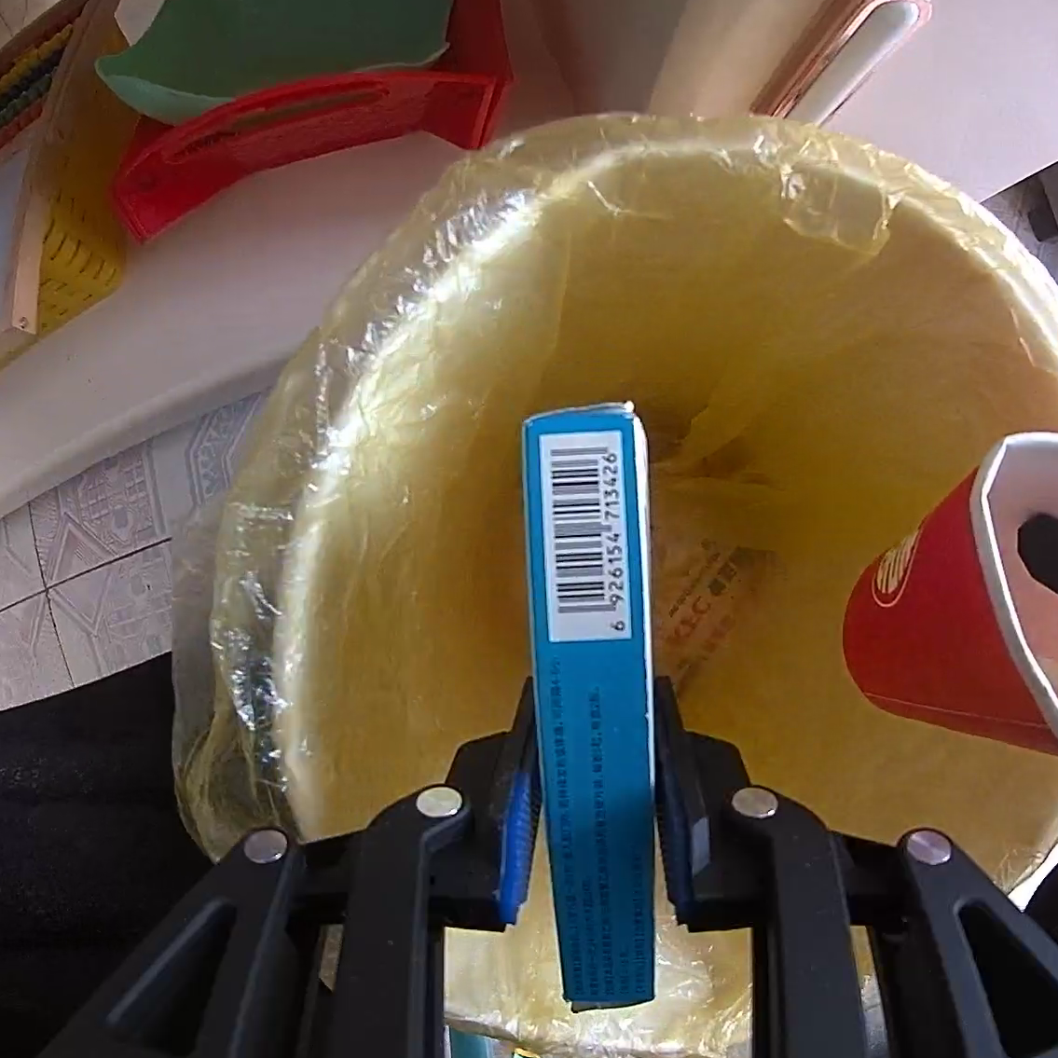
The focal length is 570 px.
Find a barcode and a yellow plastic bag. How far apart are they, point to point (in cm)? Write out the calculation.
Barcode: pixel (596, 557), depth ~ 8.7 cm
Yellow plastic bag: pixel (931, 231), depth ~ 10.6 cm
Offset across the image ~ 11.4 cm
Depth offset = 10.6 - 8.7 = 1.9 cm
Straight-line distance = sqrt(offset across the image**2 + depth offset**2) = sqrt(11.4**2 + 1.9**2) = 11.6 cm
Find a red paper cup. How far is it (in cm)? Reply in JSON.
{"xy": [941, 641], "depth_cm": 9.1}
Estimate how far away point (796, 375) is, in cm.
19.7
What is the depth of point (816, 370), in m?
0.189
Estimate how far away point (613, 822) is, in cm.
8.5
